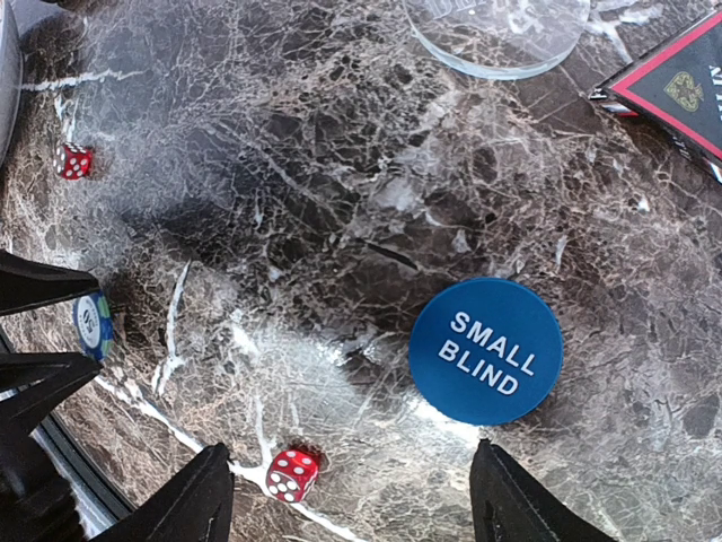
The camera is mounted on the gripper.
- what depth is the surface at (631, 221) at
Tell me briefly.
- Roughly 9.5 cm from the viewpoint.
- What is the depth value of the surface at (254, 448)? Tell me briefly.
- It's roughly 15.1 cm from the lens.
- Determine whether the surface at (498, 107) is positioned at a distance of less than 20 cm from the camera. True or false?
- true
